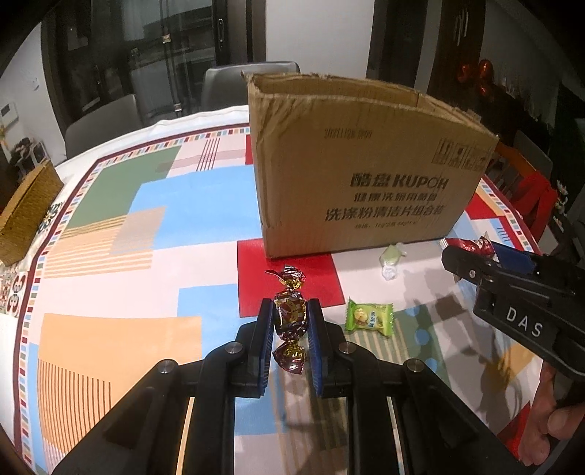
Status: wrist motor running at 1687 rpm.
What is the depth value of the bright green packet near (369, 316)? 17.5 cm
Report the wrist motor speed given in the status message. The wrist motor is running at 1687 rpm.
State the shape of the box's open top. Rectangular
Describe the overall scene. A black gripper reaches over a table covered with a colourful patterned cloth, where a few small wrapped items lie in front of a cardboard box. A hand and another black gripper are at the right, and there are chairs and windows or glass panels in the background.
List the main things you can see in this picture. Cardboard box, small wrapped items, patterned tablecloth, black grippers, hand, chairs
